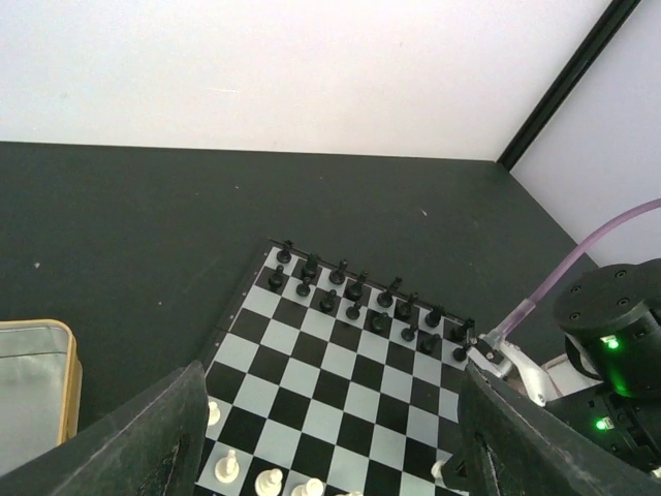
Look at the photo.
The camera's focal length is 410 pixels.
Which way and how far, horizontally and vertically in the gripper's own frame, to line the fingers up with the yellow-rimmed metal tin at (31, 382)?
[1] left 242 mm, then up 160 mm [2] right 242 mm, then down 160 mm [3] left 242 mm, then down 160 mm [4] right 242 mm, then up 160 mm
[3]
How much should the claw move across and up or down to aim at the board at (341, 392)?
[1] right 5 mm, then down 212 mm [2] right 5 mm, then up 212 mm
[1]
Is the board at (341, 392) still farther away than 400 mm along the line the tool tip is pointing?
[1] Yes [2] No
[2]
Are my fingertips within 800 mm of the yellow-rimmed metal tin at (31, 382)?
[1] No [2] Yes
[2]
